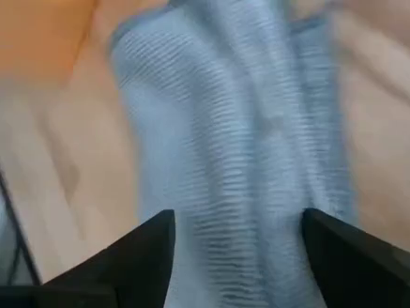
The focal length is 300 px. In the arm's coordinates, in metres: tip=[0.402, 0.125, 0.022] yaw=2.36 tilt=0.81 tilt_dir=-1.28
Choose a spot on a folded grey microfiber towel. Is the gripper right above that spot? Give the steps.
Folded grey microfiber towel: at (237, 169)
Where the gripper would land: (266, 216)
Gap right in the image: about -0.012 m
Gap up in the image: about 0.019 m
Image right, in the arm's axes = (cos(yaw), sin(yaw)) = (cos(2.36), sin(2.36)) = (-0.710, 0.704)
Image up, in the arm's axes = (-sin(yaw), cos(yaw)) = (-0.704, -0.710)
Move = gap right * image right + gap up * image up = -0.012 * (-0.710, 0.704) + 0.019 * (-0.704, -0.710) = (-0.005, -0.022) m
Target = tip + move = (0.402, 0.125) + (-0.005, -0.022) = (0.397, 0.103) m
Length of the move = sqrt((-0.005)^2 + (-0.022)^2) = 0.023 m
Lined up (within 0.02 m)? 0.023 >= 0.02, so no
